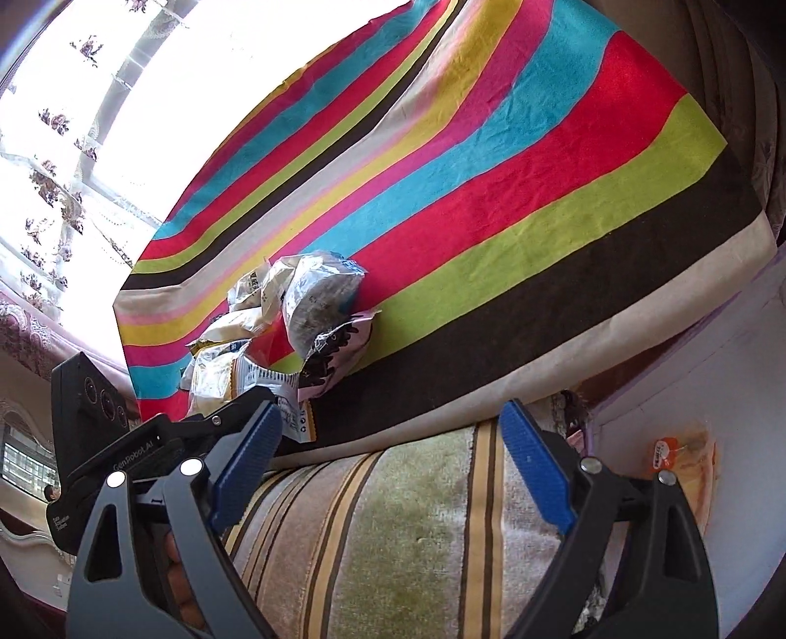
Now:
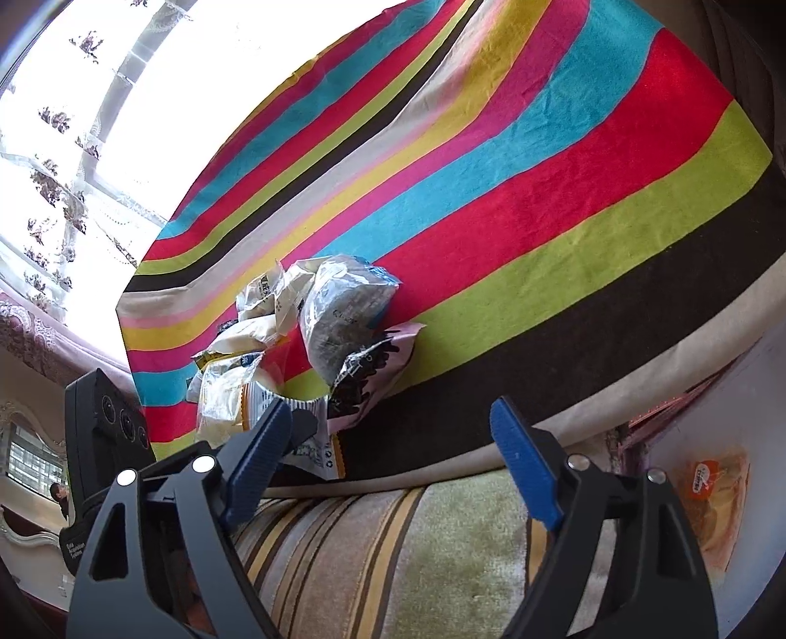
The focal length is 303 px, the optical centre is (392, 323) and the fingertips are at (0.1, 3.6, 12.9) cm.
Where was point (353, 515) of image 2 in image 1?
[322, 475]
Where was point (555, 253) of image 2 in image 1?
[501, 243]
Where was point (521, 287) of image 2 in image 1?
[471, 274]
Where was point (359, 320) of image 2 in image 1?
[331, 305]
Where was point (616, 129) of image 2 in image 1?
[571, 130]
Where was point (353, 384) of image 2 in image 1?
[321, 360]
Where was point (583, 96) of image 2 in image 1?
[542, 102]
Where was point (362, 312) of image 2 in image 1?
[334, 298]
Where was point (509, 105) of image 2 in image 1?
[475, 113]
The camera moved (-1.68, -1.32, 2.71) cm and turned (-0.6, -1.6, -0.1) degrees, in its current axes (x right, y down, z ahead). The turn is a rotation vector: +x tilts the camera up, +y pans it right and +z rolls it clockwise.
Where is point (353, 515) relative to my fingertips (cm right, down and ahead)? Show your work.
In image 1: (322, 475)
Lens distortion: too large to triangulate
Depth ≈ 13.8 cm
Right of the camera ≈ -2.1 cm
Down from the camera ≈ 10.3 cm
From the fingertips = (right, down, depth) − fingertips = (-2.1, 10.3, 13.8) − (0.1, 3.6, 12.9) = (-2.2, 6.7, 0.9) cm
Between the fingers? no
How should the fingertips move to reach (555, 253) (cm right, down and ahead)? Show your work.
In image 1: (501, 243)
Lens distortion: too large to triangulate
Depth ≈ 14.7 cm
Right of the camera ≈ 9.0 cm
Down from the camera ≈ -3.9 cm
From the fingertips = (right, down, depth) − fingertips = (9.0, -3.9, 14.7) − (0.1, 3.6, 12.9) = (8.9, -7.5, 1.8) cm
Between the fingers? no
